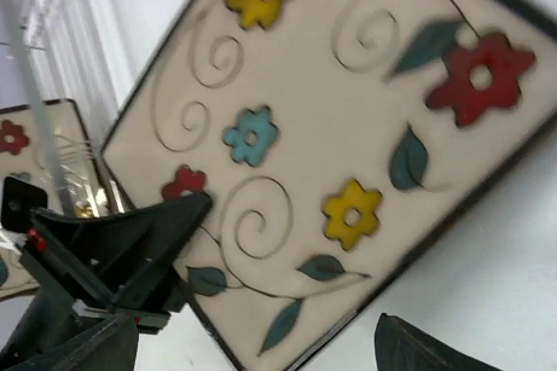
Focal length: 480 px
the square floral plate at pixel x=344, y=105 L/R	Right.
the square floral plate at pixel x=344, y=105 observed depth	0.229 m.
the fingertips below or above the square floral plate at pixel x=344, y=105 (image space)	Below.
